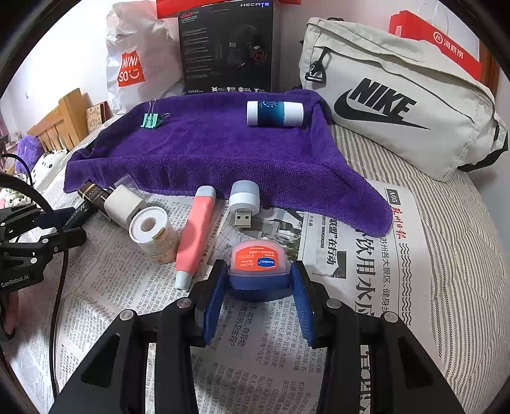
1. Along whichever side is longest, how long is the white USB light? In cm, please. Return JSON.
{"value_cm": 3.6}
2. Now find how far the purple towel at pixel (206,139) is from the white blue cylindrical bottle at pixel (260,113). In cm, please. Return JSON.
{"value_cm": 7.7}
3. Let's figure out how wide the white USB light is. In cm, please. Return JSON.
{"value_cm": 2.2}
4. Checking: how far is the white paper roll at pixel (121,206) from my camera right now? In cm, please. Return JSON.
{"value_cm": 12.8}
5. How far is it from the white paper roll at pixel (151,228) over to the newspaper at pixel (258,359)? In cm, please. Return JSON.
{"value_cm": 10.5}
